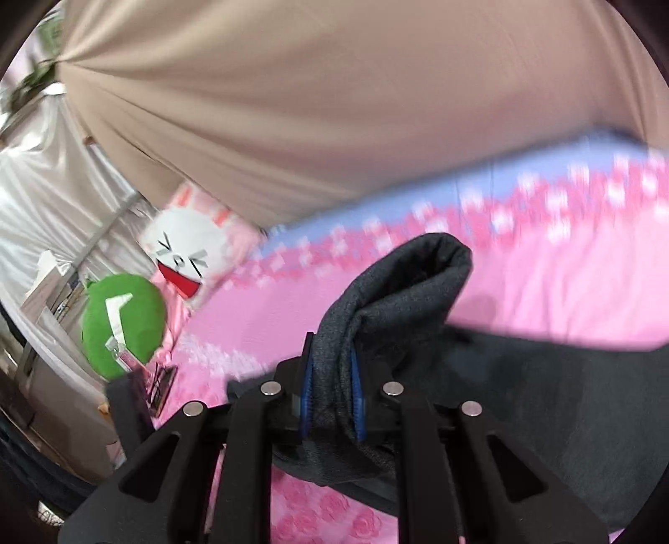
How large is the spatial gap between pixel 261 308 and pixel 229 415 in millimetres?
417

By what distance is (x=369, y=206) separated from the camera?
0.48 meters

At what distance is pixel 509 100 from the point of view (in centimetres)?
21.0

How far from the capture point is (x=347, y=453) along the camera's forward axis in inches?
3.48

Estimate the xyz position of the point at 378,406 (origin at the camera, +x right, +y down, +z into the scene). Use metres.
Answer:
(0.015, 0.041, 0.073)

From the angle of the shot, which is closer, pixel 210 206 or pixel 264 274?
pixel 264 274

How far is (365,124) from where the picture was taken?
32.7cm

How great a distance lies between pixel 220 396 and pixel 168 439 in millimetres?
389

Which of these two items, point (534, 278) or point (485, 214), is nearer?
point (534, 278)

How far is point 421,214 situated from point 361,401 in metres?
0.34

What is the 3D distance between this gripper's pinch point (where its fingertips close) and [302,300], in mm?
269

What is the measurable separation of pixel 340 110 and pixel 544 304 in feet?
1.14

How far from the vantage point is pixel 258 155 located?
0.47 m

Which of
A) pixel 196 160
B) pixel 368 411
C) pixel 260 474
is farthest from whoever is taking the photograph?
pixel 196 160

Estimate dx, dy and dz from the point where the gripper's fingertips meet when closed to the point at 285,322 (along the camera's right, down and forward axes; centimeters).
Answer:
(-7.1, 3.5, 25.2)

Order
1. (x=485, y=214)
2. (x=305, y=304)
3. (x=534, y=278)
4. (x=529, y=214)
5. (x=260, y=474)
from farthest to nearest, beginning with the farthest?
(x=305, y=304) > (x=485, y=214) > (x=529, y=214) > (x=534, y=278) > (x=260, y=474)

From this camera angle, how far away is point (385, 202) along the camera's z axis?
1.473 feet

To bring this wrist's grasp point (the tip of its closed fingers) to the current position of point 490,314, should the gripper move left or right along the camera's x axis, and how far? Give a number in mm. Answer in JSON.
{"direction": "right", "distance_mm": 151}

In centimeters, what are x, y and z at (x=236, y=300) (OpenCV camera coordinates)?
(-22.9, 6.1, 58.8)

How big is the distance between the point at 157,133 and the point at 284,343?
62.3 cm

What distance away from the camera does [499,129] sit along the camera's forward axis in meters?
0.26

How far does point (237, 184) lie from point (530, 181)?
626 mm

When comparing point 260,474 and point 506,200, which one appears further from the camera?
point 506,200

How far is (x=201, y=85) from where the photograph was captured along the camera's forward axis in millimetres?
321

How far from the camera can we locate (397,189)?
0.45m

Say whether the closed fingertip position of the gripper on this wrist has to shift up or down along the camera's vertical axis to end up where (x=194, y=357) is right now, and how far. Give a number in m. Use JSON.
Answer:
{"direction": "down", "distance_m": 0.162}

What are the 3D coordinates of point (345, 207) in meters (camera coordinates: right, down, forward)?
(0.030, -0.146, 0.549)
